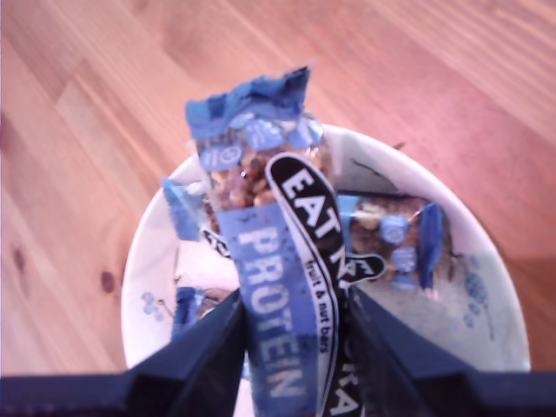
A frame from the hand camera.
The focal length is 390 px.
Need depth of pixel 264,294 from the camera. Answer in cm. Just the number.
11.4

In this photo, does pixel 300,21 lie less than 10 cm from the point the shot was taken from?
No.

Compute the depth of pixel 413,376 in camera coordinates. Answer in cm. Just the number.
7.7

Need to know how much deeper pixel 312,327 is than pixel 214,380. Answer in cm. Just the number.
2.4

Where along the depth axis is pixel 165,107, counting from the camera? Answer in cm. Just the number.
25.5

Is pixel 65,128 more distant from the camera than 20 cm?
Yes.

